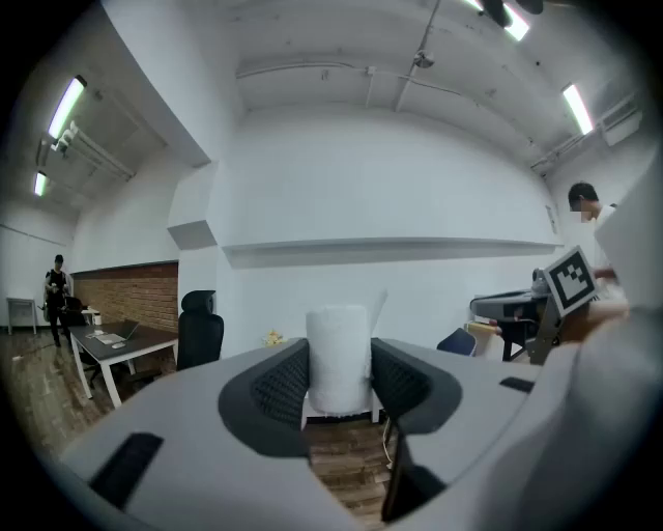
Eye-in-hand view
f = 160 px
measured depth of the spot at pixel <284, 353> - 8.8 cm
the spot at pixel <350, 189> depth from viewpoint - 107.9 cm
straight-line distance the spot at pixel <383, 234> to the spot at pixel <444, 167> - 103.2 cm
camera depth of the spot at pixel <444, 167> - 117.0 cm
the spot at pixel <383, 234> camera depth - 104.3 cm
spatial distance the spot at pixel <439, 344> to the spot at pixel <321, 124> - 210.1 cm
